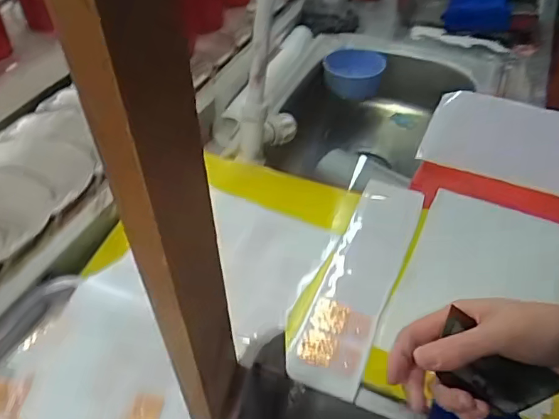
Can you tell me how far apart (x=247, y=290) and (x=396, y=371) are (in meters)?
0.21

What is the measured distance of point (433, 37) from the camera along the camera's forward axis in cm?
100.4

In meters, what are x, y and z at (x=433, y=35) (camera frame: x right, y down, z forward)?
(0.315, -0.357, 1.012)

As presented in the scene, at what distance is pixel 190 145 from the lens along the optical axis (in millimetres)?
205

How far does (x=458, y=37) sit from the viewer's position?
39.97 inches

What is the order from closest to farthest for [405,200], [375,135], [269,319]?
[269,319]
[405,200]
[375,135]

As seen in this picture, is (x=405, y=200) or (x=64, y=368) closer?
(x=64, y=368)

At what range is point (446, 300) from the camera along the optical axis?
1.710 feet

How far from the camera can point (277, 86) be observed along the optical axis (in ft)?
3.27

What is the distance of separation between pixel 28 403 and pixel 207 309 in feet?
0.92

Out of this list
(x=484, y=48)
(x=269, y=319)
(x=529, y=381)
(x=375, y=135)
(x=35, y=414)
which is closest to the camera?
(x=529, y=381)

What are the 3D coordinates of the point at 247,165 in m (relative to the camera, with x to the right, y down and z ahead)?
(-0.043, -0.058, 0.658)

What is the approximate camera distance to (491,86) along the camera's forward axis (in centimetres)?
85.9

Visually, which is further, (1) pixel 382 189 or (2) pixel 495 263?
(1) pixel 382 189

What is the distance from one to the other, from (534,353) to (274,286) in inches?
11.18

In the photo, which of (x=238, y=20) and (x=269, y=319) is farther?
(x=238, y=20)

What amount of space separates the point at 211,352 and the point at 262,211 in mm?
339

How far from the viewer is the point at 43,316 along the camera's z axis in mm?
498

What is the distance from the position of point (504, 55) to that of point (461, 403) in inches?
32.73

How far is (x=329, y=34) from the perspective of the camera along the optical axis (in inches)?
38.74

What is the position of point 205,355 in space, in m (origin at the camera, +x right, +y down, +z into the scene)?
(-0.041, 0.082, 0.276)

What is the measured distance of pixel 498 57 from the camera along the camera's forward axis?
38.51 inches

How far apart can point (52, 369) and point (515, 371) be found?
39.3 centimetres
